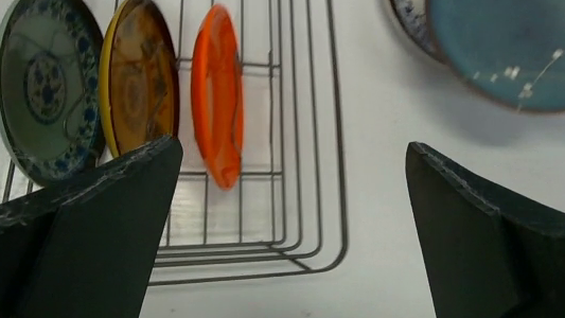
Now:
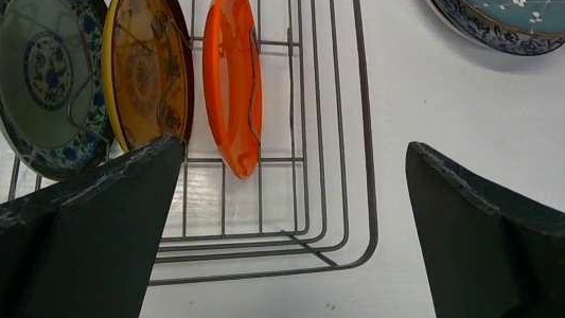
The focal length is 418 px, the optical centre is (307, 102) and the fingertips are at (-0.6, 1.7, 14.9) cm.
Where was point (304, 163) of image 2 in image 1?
[282, 177]
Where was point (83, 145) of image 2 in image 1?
[73, 158]
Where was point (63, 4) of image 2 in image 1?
[60, 26]
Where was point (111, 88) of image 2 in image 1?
[108, 104]
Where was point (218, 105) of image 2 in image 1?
[204, 120]
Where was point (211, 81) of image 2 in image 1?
[198, 97]
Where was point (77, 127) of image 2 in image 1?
[69, 141]
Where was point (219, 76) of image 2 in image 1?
[206, 94]
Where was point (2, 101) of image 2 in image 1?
[5, 113]
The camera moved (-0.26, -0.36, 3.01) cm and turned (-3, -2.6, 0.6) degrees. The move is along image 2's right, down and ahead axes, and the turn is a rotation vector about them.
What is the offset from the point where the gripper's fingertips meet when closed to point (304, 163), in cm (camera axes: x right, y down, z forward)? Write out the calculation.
In image 1: (282, 177)
Lens distortion: small
Corrected for the turn = (282, 177) rotated by (3, 2.6, -0.6) degrees = (302, 155)
Shift in y = 155 - 163 = -8 px, too small to triangulate
Depth by eye ≈ 38.8 cm
Right of the camera = (x - centre x) · depth / focal length = (304 - 307) · 38.8 / 418 = -0.3 cm
Down from the camera = (y - centre y) · depth / focal length = (163 - 102) · 38.8 / 418 = 5.7 cm
From the fingertips = (right, down, depth) - fingertips = (-0.3, 5.7, 38.8) - (-0.6, 1.7, 14.9) = (0.3, 4.0, 23.9) cm
Is that point where the fingertips would close? no
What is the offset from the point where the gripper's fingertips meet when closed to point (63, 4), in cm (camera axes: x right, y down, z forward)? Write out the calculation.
In image 1: (60, 26)
Lens distortion: small
Corrected for the turn = (60, 26) rotated by (3, 2.6, -0.6) degrees = (82, 8)
Shift in x = 82 - 63 = 19 px
Pixels from centre = 82 - 307 = -225 px
Depth = (focal length · move right - pixels from centre · move ahead) / shift = (418 · (-0.26) - (-225) · 3.01) / 19 = (-108.68 - (-677.25)) / 19 = 568.57 / 19 = 29.9 cm
Right of the camera ≈ -17.7 cm
Down from the camera ≈ -7.1 cm
From the fingertips = (right, down, depth) - fingertips = (-17.7, -7.1, 29.9) - (-0.6, 1.7, 14.9) = (-17.1, -8.8, 15.0) cm
Is that point where the fingertips would close? no
